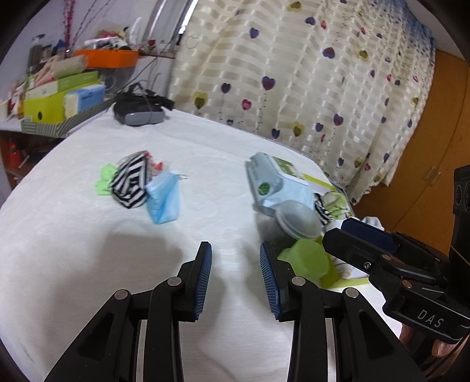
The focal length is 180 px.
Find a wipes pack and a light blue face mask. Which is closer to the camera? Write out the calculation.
Wipes pack: at (276, 179), depth ~ 28.5 cm
Light blue face mask: at (163, 198), depth ~ 20.1 cm
Comparison: 20.1 < 28.5
Closer: light blue face mask
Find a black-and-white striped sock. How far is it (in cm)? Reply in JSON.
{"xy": [131, 185], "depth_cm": 19.9}
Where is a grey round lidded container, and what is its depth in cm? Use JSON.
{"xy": [297, 220], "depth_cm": 22.5}
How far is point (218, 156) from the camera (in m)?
0.40
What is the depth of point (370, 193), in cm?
93.1
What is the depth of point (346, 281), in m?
0.21
